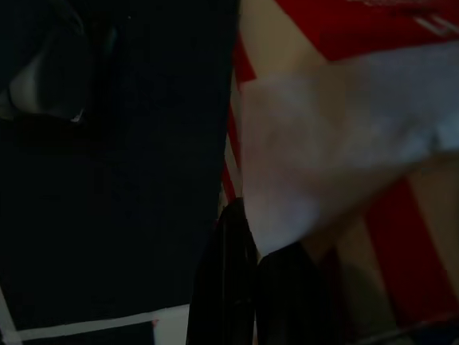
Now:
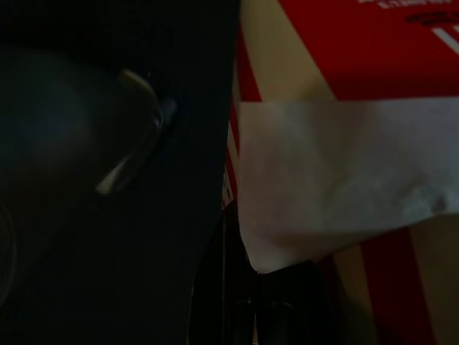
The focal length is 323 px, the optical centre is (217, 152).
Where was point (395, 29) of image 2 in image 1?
moved
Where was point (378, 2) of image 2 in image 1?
moved
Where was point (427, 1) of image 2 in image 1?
moved
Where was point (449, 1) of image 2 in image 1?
moved
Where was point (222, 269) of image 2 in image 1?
on the gripper
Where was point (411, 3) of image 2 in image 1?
moved
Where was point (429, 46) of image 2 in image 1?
moved
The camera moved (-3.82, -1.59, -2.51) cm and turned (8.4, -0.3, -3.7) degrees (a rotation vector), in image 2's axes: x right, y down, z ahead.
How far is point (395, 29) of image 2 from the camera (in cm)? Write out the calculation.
Same point in image 1: it moved, so can't triangulate
Estimated depth ≈ 8.7 cm
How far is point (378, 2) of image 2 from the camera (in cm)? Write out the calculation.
Same point in image 1: it moved, so can't triangulate
Estimated depth ≈ 9.4 cm
